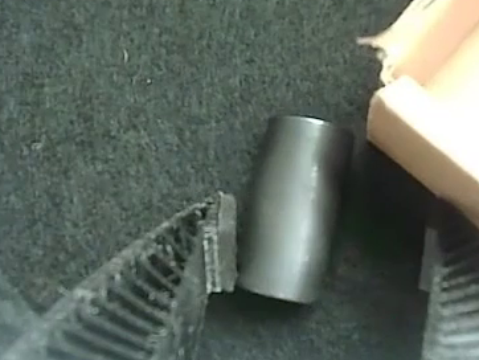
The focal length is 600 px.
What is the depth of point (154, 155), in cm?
13.6
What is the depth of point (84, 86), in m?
0.14
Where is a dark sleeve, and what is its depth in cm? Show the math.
Location: (294, 208)
Edges: (270, 296), (311, 117)
Size in pixels = √((311 − 270)² + (296 − 117)²) = 184 px
True size ≈ 3.7 cm
Distance = focal length × true size / size in pixels = 600 × 3.7 / 184 = 12.1 cm
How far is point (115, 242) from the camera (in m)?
0.13
